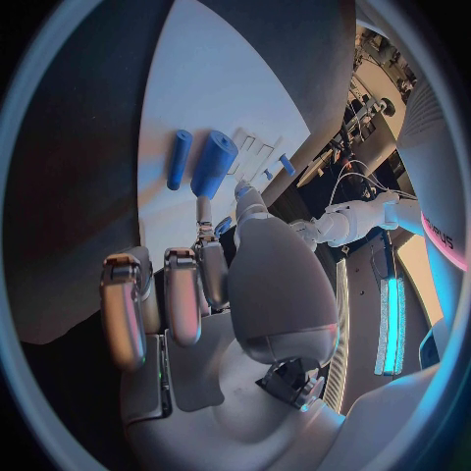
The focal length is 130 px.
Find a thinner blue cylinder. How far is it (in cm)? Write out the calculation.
Position in the image: (180, 158)
Edge pixels: (172, 190), (185, 130)
Span in pixels = √((185 − 172)² + (190 − 130)²) = 61 px
Actual span ≈ 4.8 cm
Depth = focal length × actual span / span in pixels = 130 × 4.8 / 61 = 10.2 cm
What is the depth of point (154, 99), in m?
0.060
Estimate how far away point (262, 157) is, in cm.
18.7
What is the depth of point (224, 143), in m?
0.108
